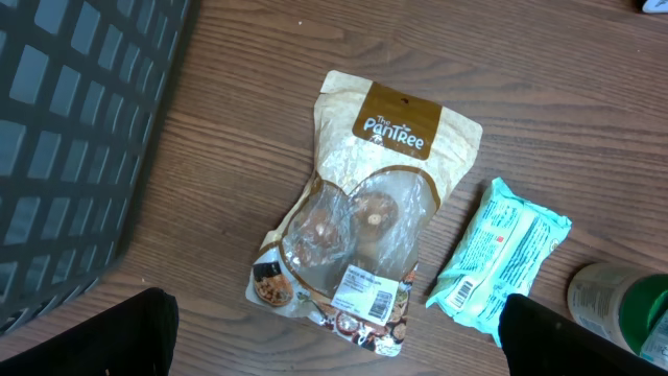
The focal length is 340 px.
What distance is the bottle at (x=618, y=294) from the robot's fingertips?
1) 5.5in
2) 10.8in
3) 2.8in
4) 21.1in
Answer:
2
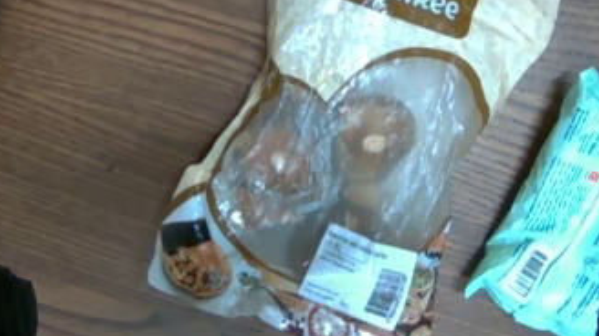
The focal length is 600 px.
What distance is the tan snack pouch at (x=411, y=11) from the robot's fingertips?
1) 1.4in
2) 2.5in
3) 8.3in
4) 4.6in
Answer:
3
